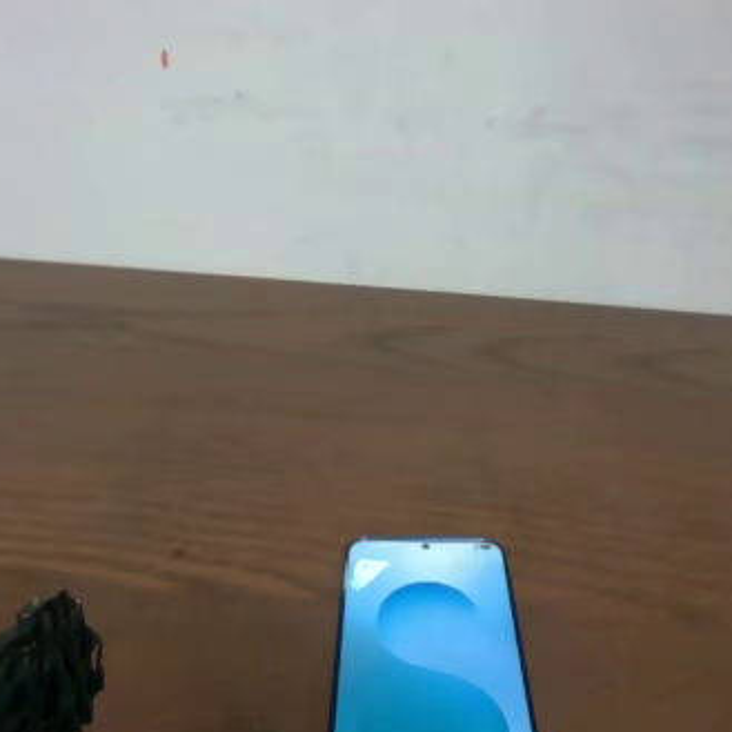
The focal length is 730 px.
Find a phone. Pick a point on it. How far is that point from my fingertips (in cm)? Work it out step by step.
Where the fingertips would meet: at (425, 657), depth ≈ 9.5 cm
Phone: at (430, 721), depth ≈ 26.1 cm
Ahead = object depth - fingertip depth = 26.1 - 9.5 = 16.6 cm
Right of the fingertips ≈ 0.0 cm
Down from the fingertips ≈ 8.2 cm
Distance = √(ahead² + right² + down²) = √(16.6² + 0.0² + 8.2²) = 18.5 cm
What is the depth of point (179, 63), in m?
0.526
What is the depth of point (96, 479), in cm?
37.2
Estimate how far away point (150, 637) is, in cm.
29.3
